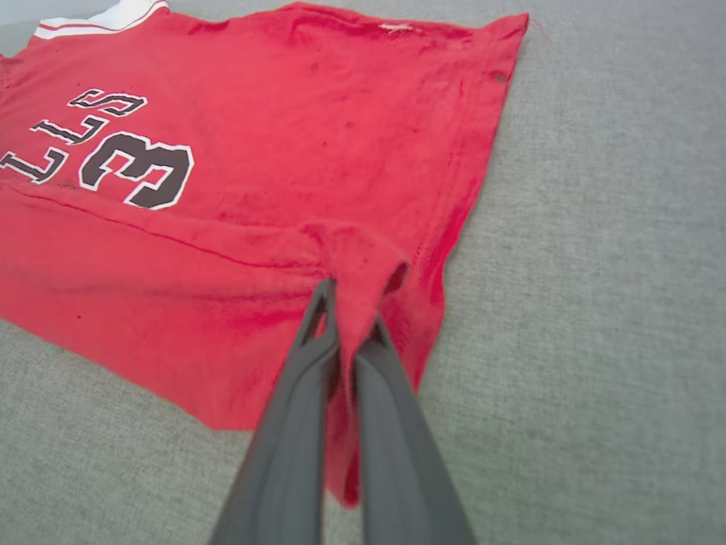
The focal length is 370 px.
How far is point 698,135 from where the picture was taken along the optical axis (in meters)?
0.178

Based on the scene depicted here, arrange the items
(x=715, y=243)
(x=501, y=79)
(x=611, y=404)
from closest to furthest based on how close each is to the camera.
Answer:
(x=611, y=404) < (x=715, y=243) < (x=501, y=79)

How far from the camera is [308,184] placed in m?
0.181

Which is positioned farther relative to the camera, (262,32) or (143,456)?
(262,32)

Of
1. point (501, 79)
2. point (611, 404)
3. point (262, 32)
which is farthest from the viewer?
point (262, 32)

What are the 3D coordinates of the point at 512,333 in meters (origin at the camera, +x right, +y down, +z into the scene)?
(0.056, 0.023, 0.142)

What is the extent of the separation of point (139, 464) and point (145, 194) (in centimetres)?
13.1

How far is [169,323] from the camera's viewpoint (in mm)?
152

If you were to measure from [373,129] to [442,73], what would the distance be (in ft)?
0.181

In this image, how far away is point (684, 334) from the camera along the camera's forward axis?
5.38 inches

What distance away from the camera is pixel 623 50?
0.215 m

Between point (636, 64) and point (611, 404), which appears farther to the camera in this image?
point (636, 64)

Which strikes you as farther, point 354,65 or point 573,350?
point 354,65

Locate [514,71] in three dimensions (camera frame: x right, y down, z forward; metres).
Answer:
(0.086, -0.114, 0.211)

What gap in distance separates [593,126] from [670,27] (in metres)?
0.114

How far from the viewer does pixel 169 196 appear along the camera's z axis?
186 millimetres

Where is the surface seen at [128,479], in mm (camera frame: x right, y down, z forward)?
(-91, 81, 136)

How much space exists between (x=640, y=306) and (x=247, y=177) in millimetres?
181

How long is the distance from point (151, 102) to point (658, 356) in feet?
0.985

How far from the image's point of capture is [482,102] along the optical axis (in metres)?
0.192

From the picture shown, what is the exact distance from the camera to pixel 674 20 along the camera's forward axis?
22.8 cm

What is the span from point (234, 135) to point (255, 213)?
0.063 meters

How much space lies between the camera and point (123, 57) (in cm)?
27.2
